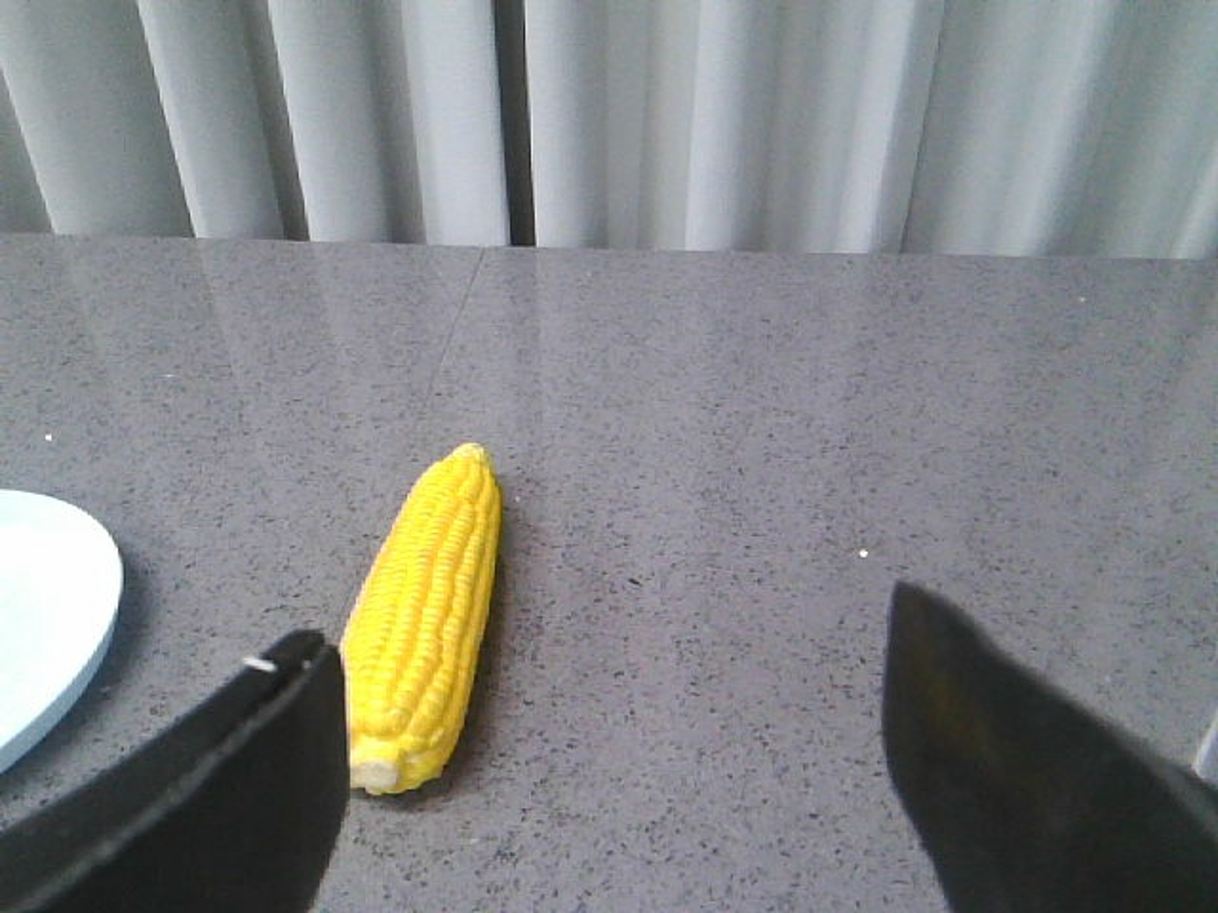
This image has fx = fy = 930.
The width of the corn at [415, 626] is 4.7cm.
